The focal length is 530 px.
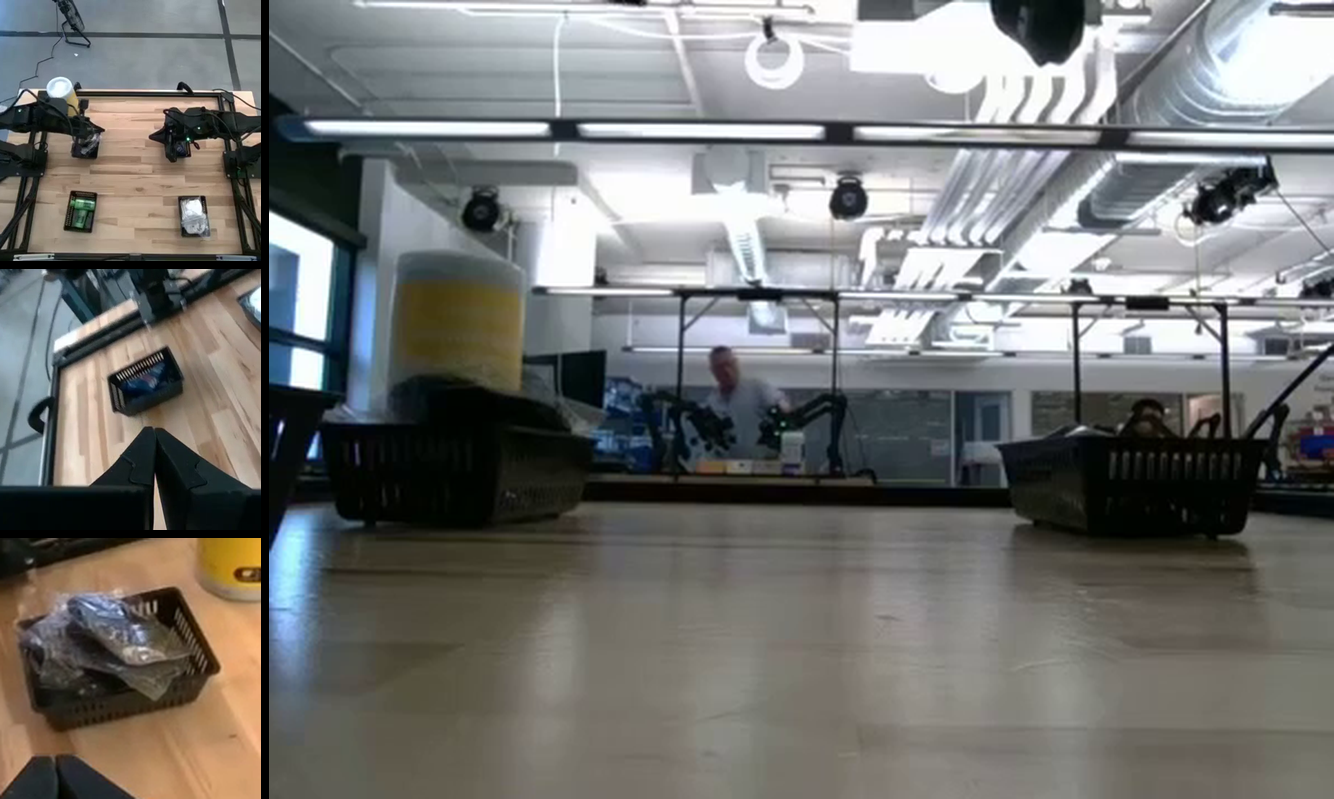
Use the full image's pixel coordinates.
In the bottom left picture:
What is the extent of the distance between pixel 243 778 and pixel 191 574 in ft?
0.841

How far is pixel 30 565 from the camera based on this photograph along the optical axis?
0.613 m

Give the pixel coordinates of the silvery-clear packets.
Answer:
(107,633)

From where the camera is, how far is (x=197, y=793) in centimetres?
43.9

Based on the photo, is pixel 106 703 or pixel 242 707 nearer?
pixel 106 703

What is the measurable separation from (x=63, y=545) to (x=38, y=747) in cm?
28.0

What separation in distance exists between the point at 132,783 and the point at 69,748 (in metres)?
0.063

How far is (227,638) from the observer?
0.551 metres

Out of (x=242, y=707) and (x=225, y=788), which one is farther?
(x=242, y=707)

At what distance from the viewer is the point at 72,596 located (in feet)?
1.562

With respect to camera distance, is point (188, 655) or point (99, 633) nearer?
point (99, 633)

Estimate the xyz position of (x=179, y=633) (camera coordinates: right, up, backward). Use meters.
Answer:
(0.042, 0.031, -0.510)

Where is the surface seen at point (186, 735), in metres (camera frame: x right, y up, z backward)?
(0.045, -0.058, -0.474)

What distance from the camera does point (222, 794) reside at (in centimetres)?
43.8

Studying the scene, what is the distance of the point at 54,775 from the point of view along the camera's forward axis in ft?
0.304

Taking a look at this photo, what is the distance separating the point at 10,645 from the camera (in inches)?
21.82

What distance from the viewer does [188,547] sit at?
0.650 meters

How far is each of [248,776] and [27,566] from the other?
13.23 inches
